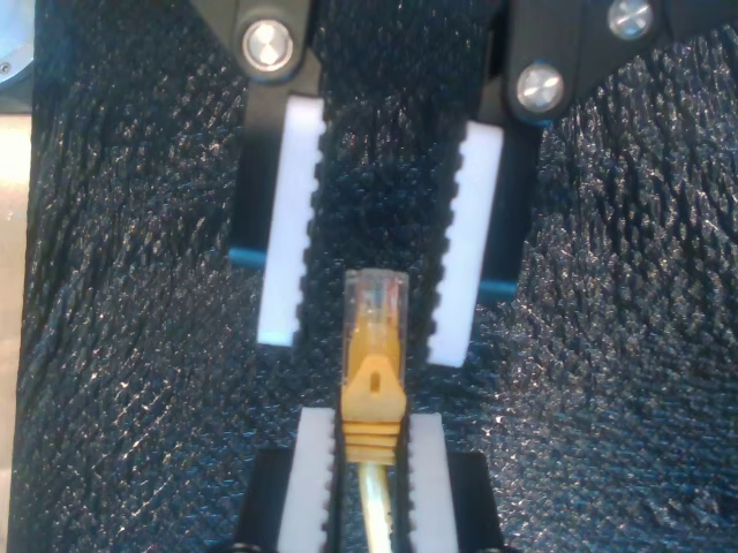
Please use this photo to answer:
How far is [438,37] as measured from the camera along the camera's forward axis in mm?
386

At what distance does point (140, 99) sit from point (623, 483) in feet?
1.076

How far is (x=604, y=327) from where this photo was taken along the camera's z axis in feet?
1.200

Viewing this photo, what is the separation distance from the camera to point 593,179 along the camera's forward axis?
0.372 m

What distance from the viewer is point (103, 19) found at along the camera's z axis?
39.7 cm

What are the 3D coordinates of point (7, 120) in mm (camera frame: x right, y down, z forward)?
(-208, -87, 398)

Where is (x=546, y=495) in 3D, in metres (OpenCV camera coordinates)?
(0.086, 0.113, 0.359)

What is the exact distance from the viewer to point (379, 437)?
128 mm

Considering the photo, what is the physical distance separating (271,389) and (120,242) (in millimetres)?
116

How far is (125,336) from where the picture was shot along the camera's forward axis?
380 millimetres

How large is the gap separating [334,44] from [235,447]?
0.737ft

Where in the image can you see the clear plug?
[377,294]

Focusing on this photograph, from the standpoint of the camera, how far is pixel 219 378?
1.228ft

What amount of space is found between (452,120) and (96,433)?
0.834 feet

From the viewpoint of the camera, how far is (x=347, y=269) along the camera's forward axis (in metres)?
0.376
